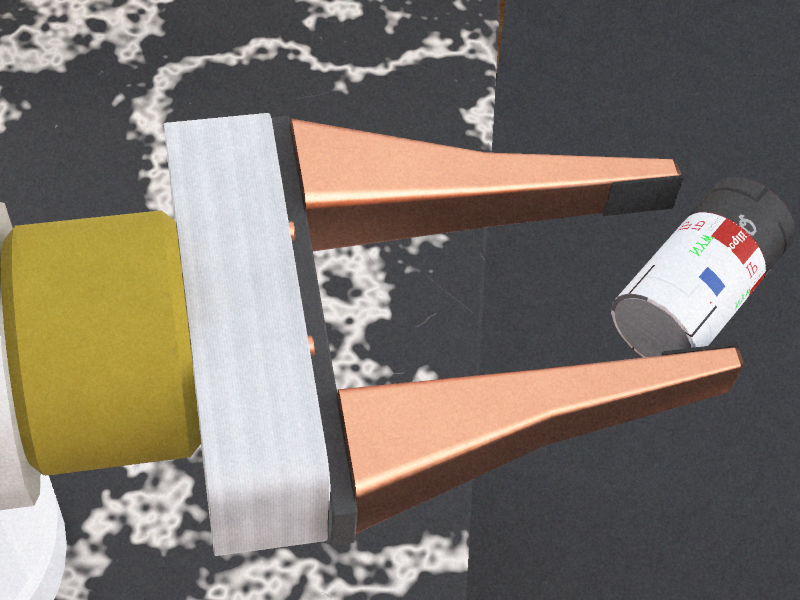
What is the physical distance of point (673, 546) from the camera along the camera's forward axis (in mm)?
1745

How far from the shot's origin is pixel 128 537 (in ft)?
2.379

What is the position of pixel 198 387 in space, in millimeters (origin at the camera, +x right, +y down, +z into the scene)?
(-47, 20, 362)

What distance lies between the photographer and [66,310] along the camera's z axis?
0.360 m

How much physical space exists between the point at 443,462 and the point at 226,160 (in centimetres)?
9.7

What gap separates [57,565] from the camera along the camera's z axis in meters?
0.698

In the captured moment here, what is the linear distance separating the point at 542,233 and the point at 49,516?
4.442 ft

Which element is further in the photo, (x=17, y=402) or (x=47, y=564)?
(x=47, y=564)

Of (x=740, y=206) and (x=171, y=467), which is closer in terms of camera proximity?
(x=740, y=206)

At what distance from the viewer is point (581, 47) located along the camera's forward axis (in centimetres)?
217.8

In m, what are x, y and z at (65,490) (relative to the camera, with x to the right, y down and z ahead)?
(-0.159, 0.091, 0.738)

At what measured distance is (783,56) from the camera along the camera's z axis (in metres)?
2.178

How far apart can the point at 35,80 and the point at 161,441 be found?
556mm

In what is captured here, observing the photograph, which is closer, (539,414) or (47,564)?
(539,414)

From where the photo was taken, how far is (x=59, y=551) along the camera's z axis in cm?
69.9

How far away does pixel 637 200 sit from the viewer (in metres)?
0.426
